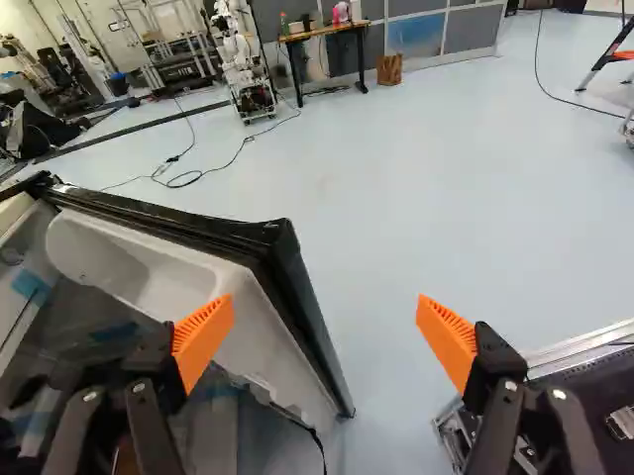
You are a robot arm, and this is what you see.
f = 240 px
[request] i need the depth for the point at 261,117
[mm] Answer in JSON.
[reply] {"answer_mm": 3045}
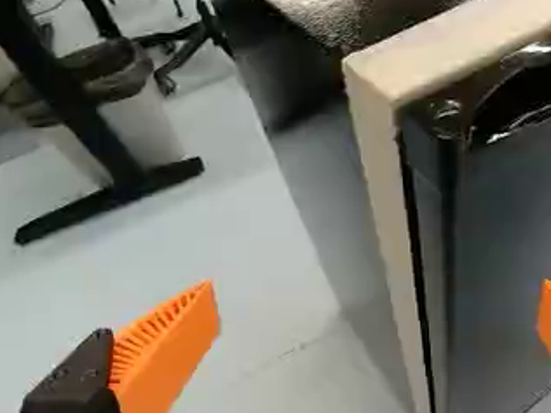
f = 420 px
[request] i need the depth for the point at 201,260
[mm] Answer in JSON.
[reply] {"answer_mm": 1225}
